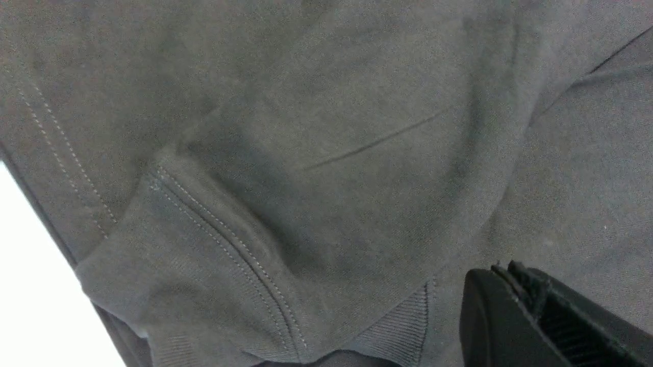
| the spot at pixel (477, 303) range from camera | 10.3 centimetres. |
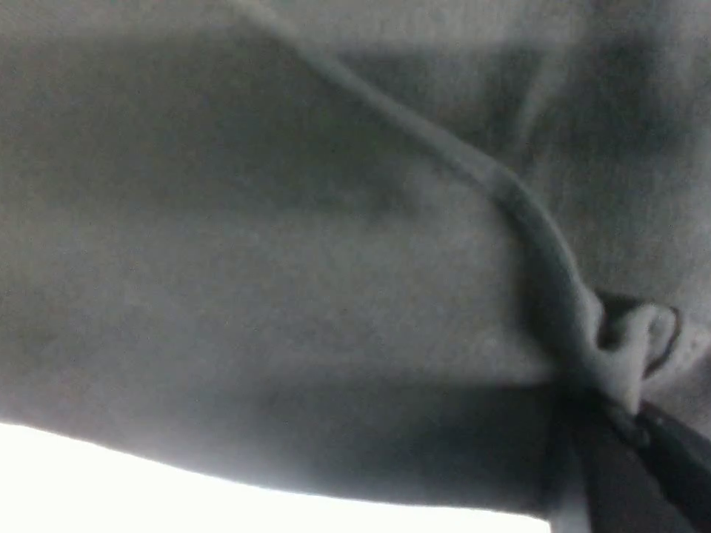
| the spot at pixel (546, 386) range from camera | 12.5 centimetres. |
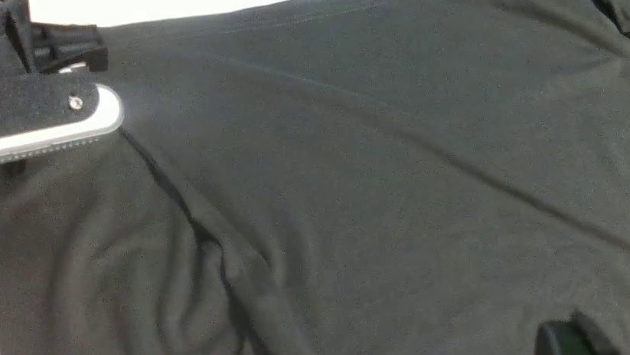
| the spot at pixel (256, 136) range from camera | 50.7 centimetres. |
